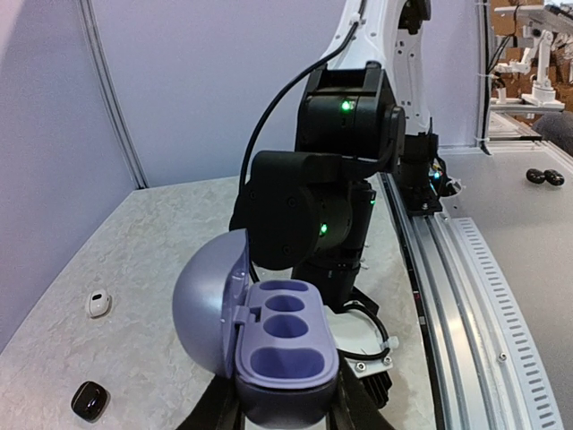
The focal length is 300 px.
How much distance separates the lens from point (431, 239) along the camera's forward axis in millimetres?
456

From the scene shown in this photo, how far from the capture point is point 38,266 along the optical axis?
0.510 meters

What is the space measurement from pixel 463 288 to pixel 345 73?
0.320 metres

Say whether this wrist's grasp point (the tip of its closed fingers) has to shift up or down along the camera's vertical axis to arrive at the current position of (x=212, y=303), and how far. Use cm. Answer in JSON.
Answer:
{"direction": "up", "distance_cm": 3.2}

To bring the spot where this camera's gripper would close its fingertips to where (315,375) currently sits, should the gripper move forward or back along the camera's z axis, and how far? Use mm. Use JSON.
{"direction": "back", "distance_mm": 27}

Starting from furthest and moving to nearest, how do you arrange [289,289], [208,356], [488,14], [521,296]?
[488,14]
[521,296]
[289,289]
[208,356]

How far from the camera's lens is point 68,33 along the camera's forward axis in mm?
583

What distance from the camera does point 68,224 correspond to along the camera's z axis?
0.615m

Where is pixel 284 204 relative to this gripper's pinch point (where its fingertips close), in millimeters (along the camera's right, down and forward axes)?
(0, -56, 75)

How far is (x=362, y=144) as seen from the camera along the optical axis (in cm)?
21.4

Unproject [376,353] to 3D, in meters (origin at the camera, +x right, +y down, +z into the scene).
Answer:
(0.068, 0.105, 0.199)

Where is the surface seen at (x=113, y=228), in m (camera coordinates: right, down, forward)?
(-0.427, 0.046, 0.682)

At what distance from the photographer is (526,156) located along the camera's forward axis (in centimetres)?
62.5

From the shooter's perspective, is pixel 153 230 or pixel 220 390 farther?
pixel 153 230

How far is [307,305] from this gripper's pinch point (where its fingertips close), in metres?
0.023

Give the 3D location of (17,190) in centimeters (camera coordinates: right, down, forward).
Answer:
(-56.3, -4.2, 47.2)

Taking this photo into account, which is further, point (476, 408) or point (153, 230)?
point (153, 230)

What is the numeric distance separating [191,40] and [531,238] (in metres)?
0.860

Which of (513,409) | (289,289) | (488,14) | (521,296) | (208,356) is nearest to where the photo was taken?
(208,356)

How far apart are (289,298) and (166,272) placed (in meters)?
0.460

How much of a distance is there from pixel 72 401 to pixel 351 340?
0.360 meters

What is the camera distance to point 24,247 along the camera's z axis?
47.9 cm

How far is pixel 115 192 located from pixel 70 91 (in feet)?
1.051

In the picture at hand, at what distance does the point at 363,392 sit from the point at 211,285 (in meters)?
0.049

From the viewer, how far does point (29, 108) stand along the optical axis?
49.5 cm

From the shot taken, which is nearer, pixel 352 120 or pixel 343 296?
pixel 352 120

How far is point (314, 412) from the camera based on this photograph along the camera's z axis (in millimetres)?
64
